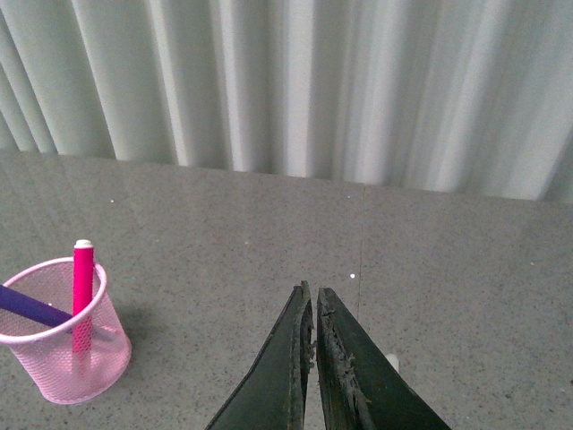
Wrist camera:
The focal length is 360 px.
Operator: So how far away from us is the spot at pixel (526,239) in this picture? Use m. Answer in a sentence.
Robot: In camera coordinates, the spot at pixel (526,239) has a depth of 0.497 m.
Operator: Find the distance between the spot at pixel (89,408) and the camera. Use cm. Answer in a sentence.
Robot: From the lens, the spot at pixel (89,408) is about 29.4 cm away.
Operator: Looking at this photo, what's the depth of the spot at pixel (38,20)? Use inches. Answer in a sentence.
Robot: Measured from the camera, the spot at pixel (38,20) is 23.2 in away.
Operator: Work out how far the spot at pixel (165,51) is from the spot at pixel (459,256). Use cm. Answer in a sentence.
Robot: The distance separating the spot at pixel (165,51) and the spot at pixel (459,256) is roughly 55.0 cm.
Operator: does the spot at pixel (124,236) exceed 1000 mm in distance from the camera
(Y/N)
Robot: N
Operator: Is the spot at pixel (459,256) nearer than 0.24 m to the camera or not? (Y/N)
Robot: N
